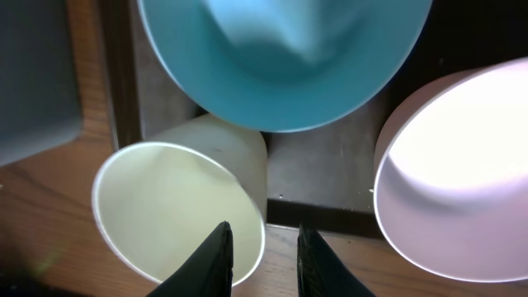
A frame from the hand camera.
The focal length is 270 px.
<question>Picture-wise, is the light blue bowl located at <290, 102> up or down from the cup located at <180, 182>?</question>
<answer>up</answer>
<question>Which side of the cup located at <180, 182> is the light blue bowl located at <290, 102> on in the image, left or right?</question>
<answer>right</answer>
